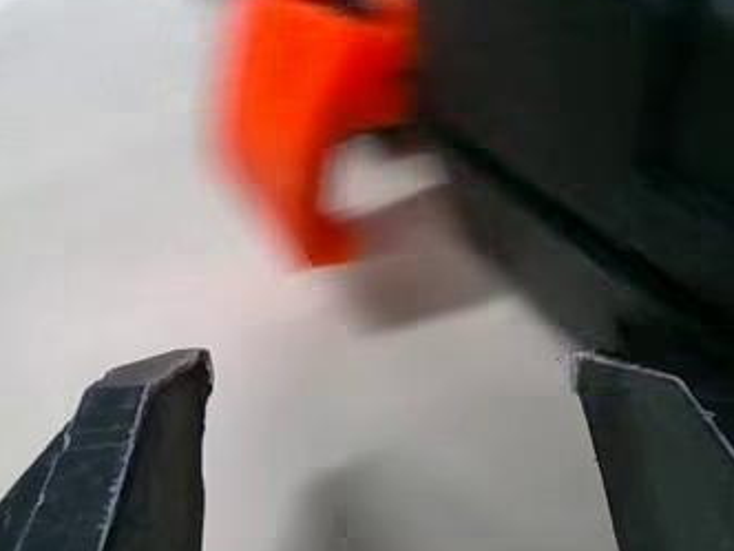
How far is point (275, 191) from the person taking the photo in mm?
111

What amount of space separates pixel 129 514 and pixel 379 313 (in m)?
0.065

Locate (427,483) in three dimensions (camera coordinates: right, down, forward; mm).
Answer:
(8, 26, 108)

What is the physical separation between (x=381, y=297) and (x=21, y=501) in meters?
0.070

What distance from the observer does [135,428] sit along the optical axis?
0.245 ft

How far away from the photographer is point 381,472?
0.112 meters

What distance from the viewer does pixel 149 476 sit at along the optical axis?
0.074 metres

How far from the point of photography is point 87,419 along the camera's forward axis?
0.248 ft

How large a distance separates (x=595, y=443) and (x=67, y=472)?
0.184 feet

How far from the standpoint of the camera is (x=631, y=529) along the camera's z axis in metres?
0.090

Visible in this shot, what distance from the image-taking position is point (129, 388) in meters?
0.083

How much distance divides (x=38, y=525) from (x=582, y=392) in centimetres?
6.1

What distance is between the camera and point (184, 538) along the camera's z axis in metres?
0.095

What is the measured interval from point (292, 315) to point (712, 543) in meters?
0.074

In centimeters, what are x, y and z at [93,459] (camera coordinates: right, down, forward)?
(-2.2, 1.5, 7.0)

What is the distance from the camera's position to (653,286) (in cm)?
8.8

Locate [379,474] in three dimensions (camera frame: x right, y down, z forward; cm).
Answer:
(0.2, 2.6, 11.2)
